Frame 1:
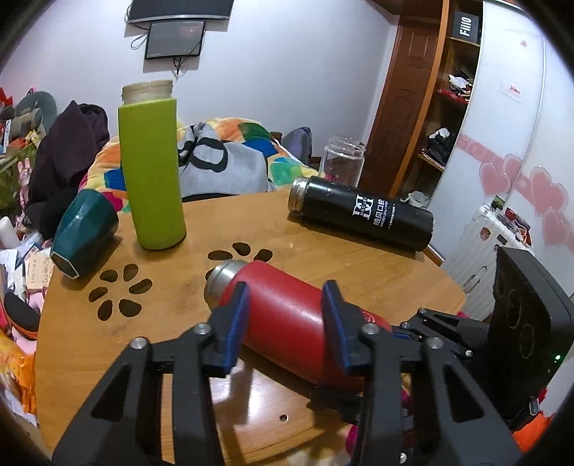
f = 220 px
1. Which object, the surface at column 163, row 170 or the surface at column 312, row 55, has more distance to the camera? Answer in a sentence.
My answer is the surface at column 312, row 55.
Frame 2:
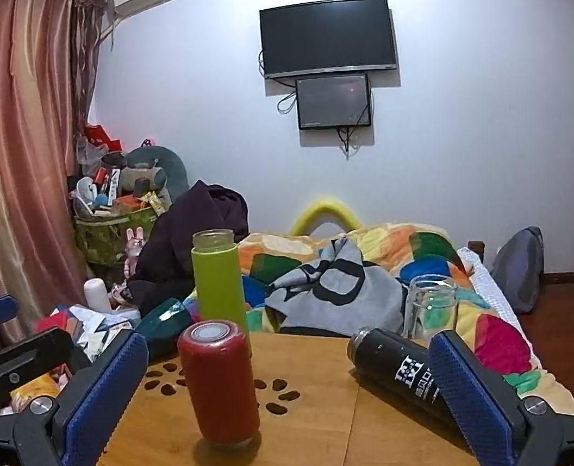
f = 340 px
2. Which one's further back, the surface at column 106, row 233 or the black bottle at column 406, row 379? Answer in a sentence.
The surface at column 106, row 233 is farther.
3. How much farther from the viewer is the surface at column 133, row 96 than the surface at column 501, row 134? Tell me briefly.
About 48.5 centimeters further away.
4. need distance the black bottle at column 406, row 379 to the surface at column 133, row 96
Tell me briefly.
Roughly 243.6 centimeters.
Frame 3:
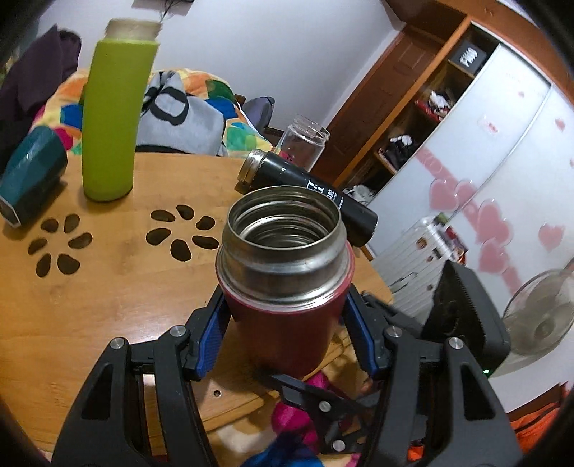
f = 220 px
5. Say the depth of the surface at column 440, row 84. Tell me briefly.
Maybe 108.0 centimeters.
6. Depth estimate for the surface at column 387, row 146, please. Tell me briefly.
Estimated at 148.4 centimeters.
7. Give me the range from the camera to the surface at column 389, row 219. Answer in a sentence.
Its depth is about 140.9 centimeters.
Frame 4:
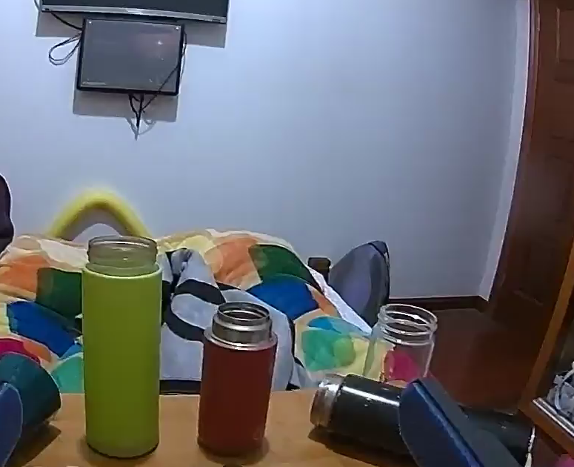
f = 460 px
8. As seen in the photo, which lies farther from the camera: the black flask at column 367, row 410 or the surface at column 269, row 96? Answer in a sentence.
The surface at column 269, row 96 is the more distant one.
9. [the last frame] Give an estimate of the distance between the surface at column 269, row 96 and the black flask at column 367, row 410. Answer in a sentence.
It comes to 171.7 centimeters.
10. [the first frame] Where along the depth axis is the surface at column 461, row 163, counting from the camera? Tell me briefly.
Somewhere near 100.4 centimeters.
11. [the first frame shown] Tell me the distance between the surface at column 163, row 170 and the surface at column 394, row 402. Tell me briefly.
About 23.9 centimeters, straight-line.
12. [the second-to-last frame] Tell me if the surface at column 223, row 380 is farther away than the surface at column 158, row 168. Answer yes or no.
no
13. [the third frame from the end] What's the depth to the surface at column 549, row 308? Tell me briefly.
Depth: 151.7 centimeters.
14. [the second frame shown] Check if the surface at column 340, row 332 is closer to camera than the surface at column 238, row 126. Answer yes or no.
yes
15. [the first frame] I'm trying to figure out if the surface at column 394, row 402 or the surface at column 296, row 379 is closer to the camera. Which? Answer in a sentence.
It's the surface at column 394, row 402.
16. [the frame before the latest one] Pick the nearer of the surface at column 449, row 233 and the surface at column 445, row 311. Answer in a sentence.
The surface at column 445, row 311 is nearer.
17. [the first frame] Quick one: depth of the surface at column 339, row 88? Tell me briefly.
Somewhere near 184.3 centimeters.
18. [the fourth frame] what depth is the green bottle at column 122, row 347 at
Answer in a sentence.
The green bottle at column 122, row 347 sits about 32.2 centimeters away.
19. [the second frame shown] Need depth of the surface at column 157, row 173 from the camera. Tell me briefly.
Approximately 196.3 centimeters.
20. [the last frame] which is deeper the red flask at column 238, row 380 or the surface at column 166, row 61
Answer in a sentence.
The surface at column 166, row 61 is deeper.
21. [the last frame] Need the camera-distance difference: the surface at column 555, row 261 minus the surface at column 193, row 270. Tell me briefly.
About 134.3 centimeters.
